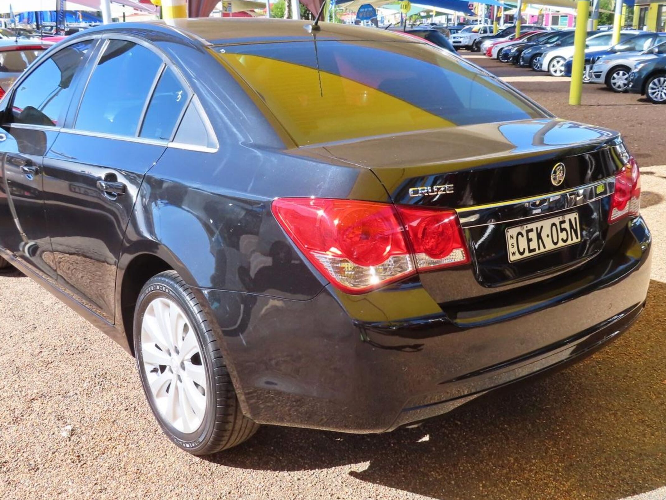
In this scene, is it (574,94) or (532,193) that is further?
(574,94)

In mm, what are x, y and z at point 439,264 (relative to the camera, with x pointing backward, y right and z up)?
(-2256, 324, -43)

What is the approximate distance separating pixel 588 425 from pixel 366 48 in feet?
6.14

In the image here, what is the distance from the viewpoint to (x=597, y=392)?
328cm

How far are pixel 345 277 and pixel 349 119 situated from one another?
0.83 meters

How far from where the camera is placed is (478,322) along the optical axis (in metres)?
2.32

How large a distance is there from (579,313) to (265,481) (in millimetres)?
1275

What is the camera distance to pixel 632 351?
369 cm

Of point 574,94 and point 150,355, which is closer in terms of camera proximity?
point 150,355

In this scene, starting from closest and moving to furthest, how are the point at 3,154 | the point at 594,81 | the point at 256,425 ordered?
the point at 256,425, the point at 3,154, the point at 594,81

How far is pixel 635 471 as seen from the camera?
272cm

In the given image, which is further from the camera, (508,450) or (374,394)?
(508,450)

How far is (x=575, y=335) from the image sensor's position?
2.62m

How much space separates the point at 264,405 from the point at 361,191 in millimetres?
790

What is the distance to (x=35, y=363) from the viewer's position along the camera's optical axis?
3661 mm

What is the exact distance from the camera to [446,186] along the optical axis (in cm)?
225

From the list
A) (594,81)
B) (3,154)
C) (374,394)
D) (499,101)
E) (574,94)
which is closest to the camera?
(374,394)

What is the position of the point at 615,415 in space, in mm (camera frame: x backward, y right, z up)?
(-3098, 1176, -688)

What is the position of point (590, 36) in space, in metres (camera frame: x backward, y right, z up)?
(-24.63, 8.44, 7.01)

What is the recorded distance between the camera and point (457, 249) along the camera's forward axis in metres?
2.28

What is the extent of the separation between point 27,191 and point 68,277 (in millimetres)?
555

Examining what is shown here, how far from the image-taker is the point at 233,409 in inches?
101

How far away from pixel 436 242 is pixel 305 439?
1152mm
